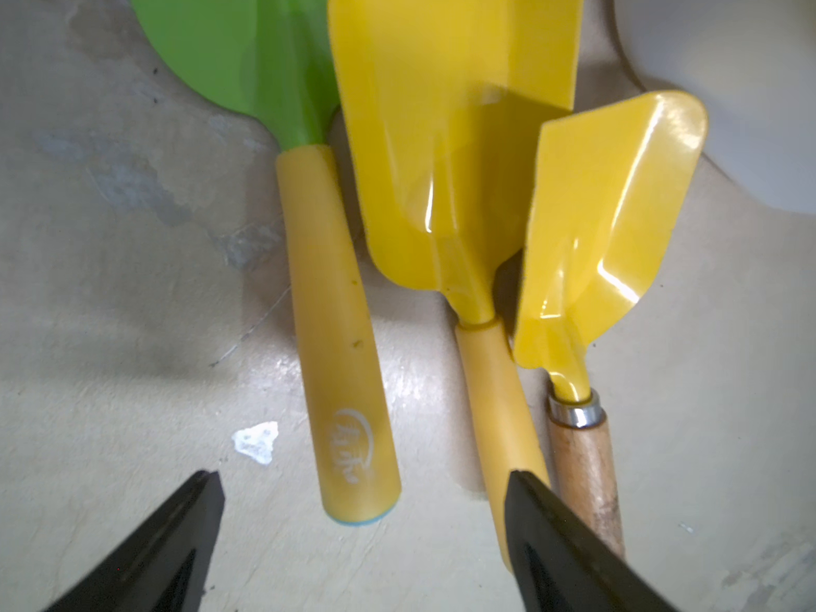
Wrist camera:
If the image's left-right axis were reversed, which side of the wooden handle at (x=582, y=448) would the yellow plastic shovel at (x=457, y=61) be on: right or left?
right

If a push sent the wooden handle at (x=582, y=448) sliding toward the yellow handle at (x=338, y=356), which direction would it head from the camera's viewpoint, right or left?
left

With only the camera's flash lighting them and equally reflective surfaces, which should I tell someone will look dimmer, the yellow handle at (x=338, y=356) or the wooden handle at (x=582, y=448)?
the wooden handle

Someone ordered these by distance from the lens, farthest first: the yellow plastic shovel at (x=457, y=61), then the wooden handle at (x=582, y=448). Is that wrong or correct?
wrong

